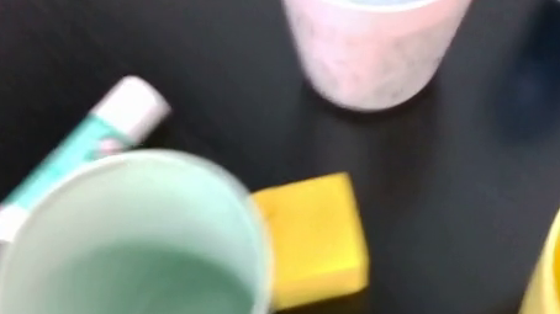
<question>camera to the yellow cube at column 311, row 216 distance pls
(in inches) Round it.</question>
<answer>about 11in</answer>
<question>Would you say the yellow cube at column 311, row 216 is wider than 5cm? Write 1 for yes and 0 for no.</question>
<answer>0</answer>
